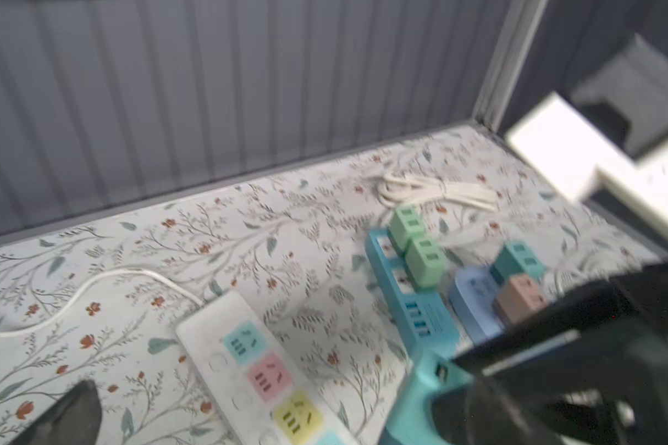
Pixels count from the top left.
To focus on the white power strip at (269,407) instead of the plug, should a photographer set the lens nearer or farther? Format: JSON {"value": "farther"}
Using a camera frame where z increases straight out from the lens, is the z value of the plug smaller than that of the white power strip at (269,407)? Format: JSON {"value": "yes"}
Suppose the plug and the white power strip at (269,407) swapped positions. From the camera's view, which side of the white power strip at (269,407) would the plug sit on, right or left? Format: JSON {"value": "left"}
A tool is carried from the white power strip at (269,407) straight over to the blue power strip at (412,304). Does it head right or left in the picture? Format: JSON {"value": "right"}
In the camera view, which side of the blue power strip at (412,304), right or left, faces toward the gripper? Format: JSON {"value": "left"}
